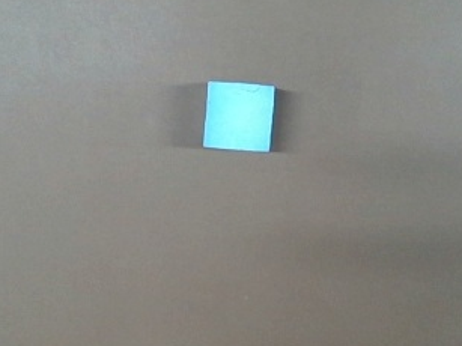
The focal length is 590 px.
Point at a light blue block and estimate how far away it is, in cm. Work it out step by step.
Pixel: (238, 124)
Opposite edges: (236, 150), (242, 82)
Size in the image = √((242 − 236)² + (150 − 82)²) = 68 px
Actual size ≈ 6.1 cm
Distance from the camera = focal length × actual size ÷ size in the image = 590 × 6.1 ÷ 68 = 52.9 cm
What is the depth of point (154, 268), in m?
0.610
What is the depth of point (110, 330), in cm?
62.3
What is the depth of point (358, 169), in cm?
59.0
